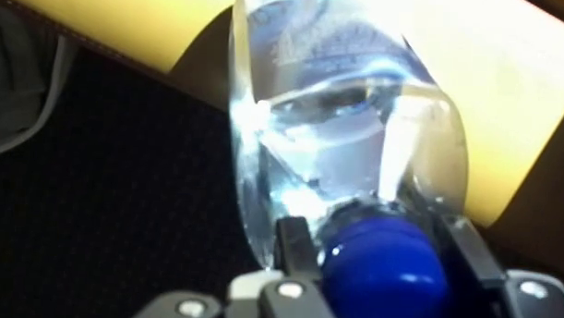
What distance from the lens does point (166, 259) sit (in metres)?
1.044

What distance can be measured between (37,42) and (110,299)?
0.531m

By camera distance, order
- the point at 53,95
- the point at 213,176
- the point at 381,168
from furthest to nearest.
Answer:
the point at 213,176 > the point at 53,95 > the point at 381,168

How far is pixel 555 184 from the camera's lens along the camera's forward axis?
12.68 inches

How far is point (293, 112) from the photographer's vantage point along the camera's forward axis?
183mm

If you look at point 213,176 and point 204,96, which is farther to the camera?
point 213,176

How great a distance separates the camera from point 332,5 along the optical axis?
222mm

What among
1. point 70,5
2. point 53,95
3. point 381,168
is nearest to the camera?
point 381,168

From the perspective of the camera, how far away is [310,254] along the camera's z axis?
146 millimetres

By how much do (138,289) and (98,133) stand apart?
271mm

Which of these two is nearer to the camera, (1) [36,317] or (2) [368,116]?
(2) [368,116]

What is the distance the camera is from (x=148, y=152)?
3.189ft

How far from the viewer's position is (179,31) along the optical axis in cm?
29.3

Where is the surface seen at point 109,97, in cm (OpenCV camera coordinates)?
(-24.2, -8.5, 94.2)

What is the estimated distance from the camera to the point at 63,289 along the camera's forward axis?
3.554ft

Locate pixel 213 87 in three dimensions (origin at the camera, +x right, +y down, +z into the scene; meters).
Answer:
(-0.031, -0.032, 0.302)

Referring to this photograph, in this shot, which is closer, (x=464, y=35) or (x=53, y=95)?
(x=464, y=35)

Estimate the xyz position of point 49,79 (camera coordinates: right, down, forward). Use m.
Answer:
(-0.247, -0.084, 0.713)

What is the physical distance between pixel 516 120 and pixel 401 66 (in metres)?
0.137

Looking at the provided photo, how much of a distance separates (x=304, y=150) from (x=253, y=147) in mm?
15

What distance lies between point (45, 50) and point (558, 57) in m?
0.538

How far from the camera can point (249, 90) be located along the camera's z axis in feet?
0.646

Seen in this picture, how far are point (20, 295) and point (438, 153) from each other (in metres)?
1.056
